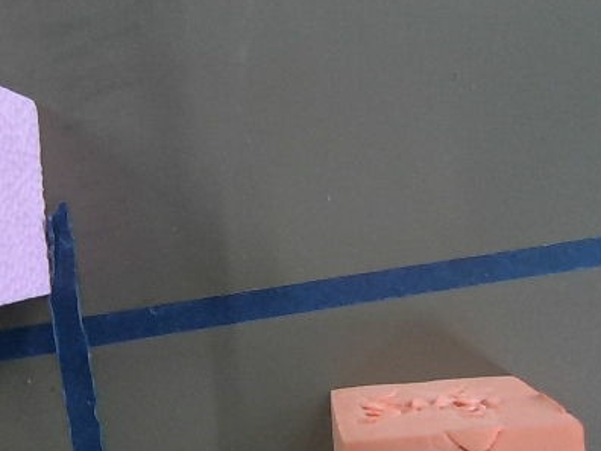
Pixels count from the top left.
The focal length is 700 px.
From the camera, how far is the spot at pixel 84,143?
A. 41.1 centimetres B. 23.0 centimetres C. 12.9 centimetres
B. 23.0 centimetres
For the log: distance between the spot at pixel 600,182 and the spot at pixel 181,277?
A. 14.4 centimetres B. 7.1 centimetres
A. 14.4 centimetres
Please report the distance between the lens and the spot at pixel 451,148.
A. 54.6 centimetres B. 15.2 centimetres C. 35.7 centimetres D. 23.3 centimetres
D. 23.3 centimetres
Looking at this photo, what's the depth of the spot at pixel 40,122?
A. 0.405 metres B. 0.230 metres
B. 0.230 metres
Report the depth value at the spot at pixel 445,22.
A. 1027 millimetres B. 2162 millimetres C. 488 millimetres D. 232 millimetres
D. 232 millimetres
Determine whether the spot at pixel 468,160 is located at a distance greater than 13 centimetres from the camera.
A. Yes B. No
A. Yes
